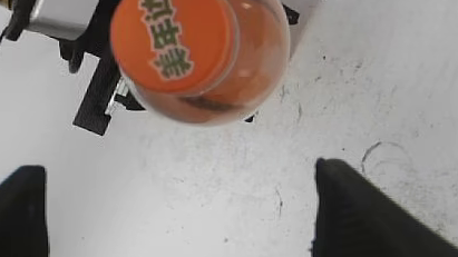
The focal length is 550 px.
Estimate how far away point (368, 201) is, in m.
0.097
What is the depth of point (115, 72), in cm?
30.4
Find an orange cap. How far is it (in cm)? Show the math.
Position in the image: (173, 37)
Edges: (111, 33), (235, 33)
Size in the image = 235 − 111 = 124 px
True size ≈ 3.1 cm
Depth = focal length × true size ÷ size in the image = 550 × 3.1 ÷ 124 = 13.8 cm
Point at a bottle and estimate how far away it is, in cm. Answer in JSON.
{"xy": [200, 35], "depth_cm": 13.2}
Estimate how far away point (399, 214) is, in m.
0.093
